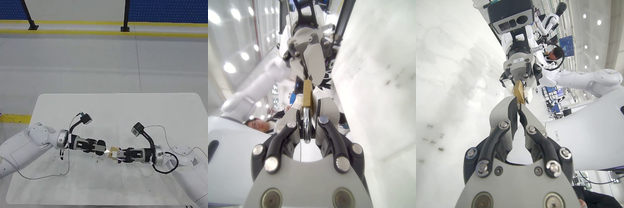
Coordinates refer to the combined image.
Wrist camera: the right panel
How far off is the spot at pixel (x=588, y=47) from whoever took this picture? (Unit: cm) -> roughly 493.4 centimetres
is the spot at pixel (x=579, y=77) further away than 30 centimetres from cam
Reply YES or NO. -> YES
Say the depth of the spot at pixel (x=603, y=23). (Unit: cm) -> roughly 351.5 centimetres
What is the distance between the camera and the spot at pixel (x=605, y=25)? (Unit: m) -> roughly 3.534 metres
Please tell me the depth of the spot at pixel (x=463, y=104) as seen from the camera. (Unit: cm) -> roughly 23.4 centimetres
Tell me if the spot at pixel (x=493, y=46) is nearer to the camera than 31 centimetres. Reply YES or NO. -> NO
